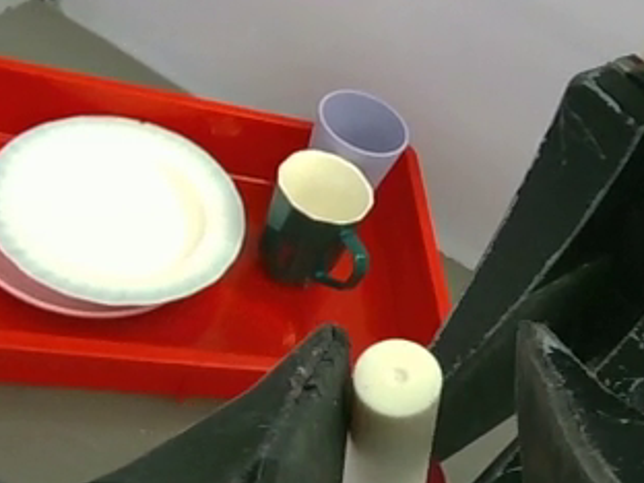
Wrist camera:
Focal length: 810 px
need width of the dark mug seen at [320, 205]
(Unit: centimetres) 7.9 centimetres
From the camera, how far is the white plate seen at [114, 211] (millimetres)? 688 millimetres
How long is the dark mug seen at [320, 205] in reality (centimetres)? 11.6 centimetres
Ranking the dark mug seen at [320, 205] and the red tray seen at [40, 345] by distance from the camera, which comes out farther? the dark mug
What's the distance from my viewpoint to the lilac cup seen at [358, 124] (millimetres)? 778 millimetres
